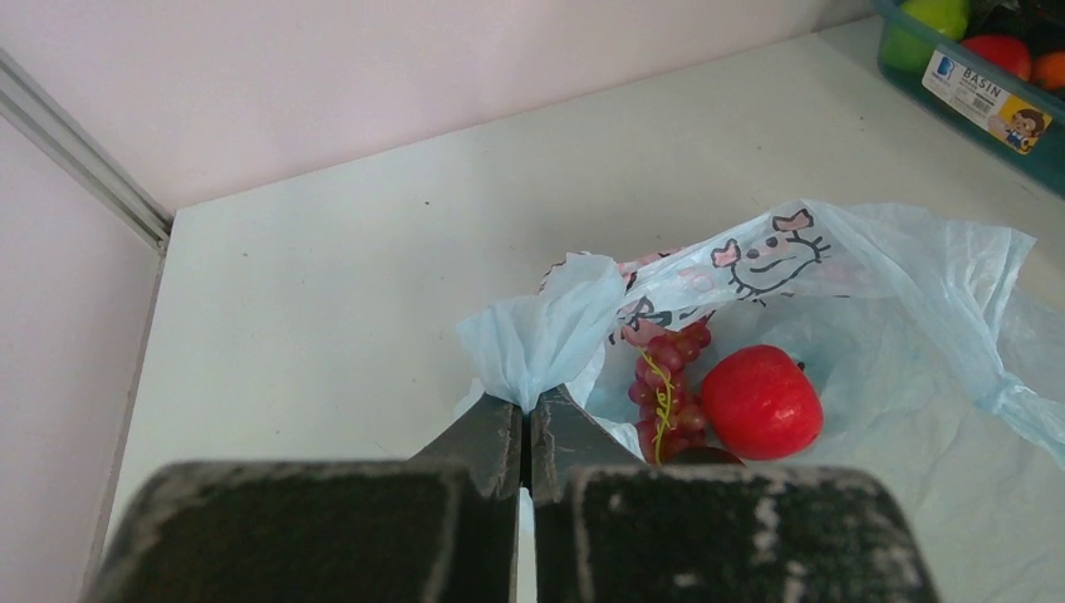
Could you tell me whether the red fruit at (x=764, y=411) would fit into a gap 0.037 meters wide? (Y/N)

N.

How far is the bag at (x=867, y=285) to the red fruit at (x=764, y=411)?

Going straight from the bag at (x=867, y=285) to the red fruit at (x=764, y=411) covers 0.100 meters.

